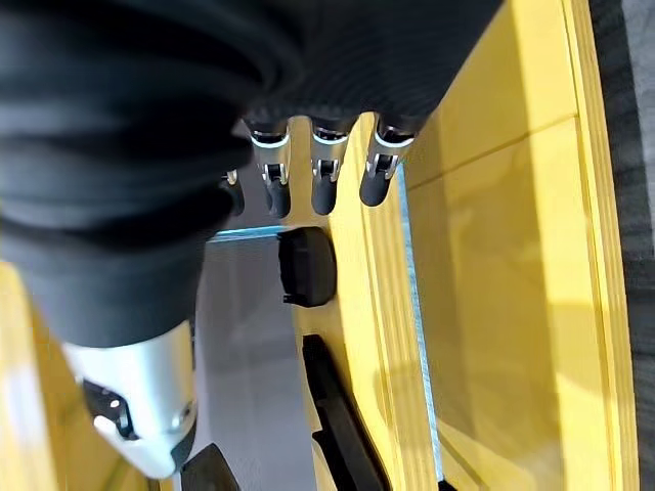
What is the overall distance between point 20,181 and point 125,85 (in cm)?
2.3

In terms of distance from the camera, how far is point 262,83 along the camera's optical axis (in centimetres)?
6.2

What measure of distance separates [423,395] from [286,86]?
0.972 feet

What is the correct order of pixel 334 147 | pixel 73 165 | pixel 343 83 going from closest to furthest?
pixel 73 165 < pixel 343 83 < pixel 334 147

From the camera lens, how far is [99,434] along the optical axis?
0.251 m

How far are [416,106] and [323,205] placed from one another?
0.114m

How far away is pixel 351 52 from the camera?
0.065 meters

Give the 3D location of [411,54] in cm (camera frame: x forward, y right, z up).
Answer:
(6.9, 2.1, 4.4)

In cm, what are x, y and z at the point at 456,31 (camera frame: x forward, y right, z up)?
(6.5, 2.9, 4.6)

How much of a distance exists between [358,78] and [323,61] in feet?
0.035

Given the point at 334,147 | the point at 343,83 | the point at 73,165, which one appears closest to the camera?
the point at 73,165

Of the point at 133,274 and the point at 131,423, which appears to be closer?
the point at 133,274

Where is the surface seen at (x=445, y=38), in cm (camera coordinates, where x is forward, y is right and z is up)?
(6.6, 2.7, 4.5)

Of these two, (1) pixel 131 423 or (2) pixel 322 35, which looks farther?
(1) pixel 131 423

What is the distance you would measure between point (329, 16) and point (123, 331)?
7.4 cm

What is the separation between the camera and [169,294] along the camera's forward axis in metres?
0.070

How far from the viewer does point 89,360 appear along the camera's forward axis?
76 mm

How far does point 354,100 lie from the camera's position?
3.10 inches

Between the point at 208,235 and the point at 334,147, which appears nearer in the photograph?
the point at 208,235

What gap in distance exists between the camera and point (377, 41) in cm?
6.3

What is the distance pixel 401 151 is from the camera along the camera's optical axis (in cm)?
13.8

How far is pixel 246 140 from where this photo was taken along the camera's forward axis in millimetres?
66
